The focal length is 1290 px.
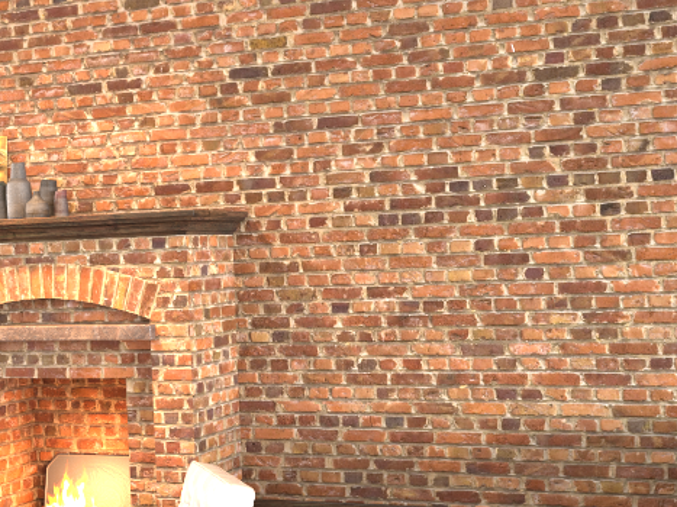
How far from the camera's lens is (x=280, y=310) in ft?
23.1

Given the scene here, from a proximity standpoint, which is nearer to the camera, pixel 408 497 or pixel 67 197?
pixel 408 497

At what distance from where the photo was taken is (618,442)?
21.0ft

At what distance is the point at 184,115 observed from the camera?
23.8ft

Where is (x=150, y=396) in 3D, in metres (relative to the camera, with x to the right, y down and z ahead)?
(-1.01, 0.77, 6.86)

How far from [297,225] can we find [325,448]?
1.23m

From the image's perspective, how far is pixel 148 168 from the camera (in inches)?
289

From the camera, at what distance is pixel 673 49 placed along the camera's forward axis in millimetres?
6282

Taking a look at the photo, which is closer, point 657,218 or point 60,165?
point 657,218

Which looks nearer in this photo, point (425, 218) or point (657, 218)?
point (657, 218)

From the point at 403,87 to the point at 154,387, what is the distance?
80.7 inches

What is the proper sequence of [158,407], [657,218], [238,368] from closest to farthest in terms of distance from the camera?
[657,218]
[158,407]
[238,368]

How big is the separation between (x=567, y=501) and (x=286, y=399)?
162 cm

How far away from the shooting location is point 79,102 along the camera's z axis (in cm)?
751

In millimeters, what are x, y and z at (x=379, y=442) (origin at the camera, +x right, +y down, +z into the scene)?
(216, 1014, 6856)

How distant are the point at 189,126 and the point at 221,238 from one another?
70 centimetres

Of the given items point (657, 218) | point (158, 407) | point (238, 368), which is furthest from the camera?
point (238, 368)

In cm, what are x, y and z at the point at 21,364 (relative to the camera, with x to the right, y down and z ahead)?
(-178, 62, 716)

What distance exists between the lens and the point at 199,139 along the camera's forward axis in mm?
7223

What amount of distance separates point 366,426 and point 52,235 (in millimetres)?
1978

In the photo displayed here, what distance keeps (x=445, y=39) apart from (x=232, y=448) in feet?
8.16

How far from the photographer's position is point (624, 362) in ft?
20.9

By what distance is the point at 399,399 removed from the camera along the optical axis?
22.3 ft
